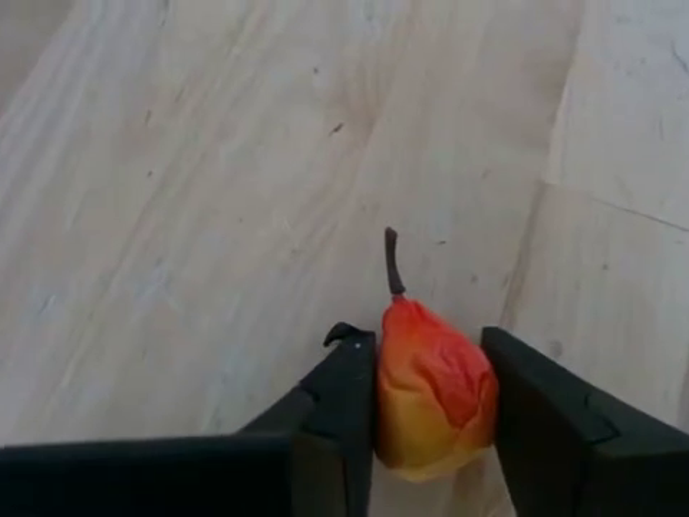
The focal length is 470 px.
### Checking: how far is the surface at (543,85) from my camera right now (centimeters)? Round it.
12

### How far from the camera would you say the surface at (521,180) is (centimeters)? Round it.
11

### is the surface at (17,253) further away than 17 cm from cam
no

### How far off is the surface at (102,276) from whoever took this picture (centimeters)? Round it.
11

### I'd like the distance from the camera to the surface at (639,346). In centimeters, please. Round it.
10

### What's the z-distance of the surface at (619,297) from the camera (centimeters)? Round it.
10

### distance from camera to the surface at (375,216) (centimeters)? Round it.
11

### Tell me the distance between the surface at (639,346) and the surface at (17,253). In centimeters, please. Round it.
15

